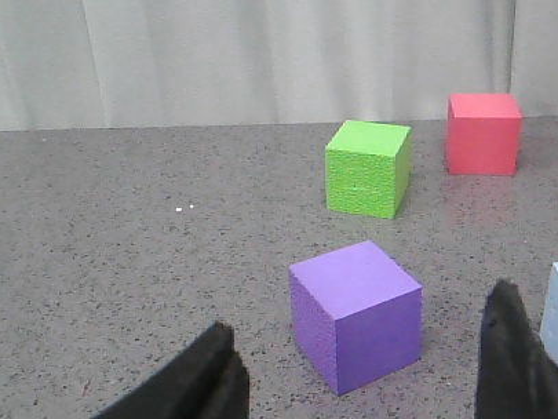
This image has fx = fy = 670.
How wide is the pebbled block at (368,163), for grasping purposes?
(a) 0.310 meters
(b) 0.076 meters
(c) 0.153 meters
b

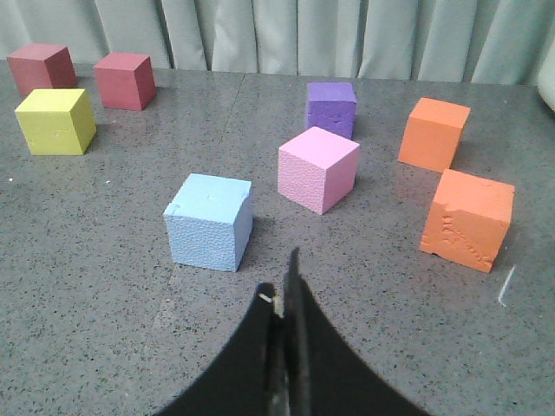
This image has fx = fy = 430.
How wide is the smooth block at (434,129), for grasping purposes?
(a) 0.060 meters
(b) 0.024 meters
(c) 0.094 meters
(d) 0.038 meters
a

